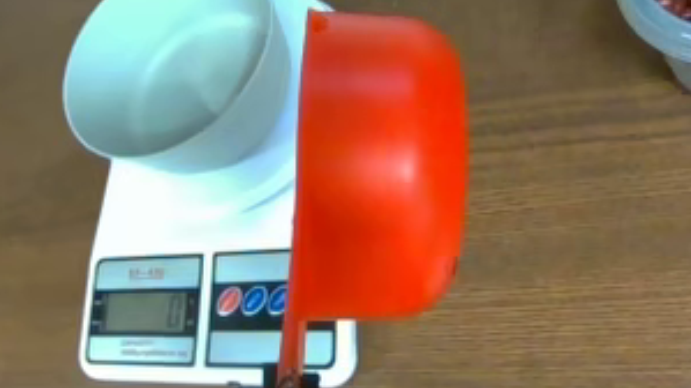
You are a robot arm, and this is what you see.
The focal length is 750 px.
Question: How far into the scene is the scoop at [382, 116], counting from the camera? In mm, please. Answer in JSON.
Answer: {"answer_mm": 107}

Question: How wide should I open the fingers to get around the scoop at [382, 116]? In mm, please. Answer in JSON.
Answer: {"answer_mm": 25}

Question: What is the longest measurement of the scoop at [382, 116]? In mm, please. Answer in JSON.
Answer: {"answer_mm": 46}

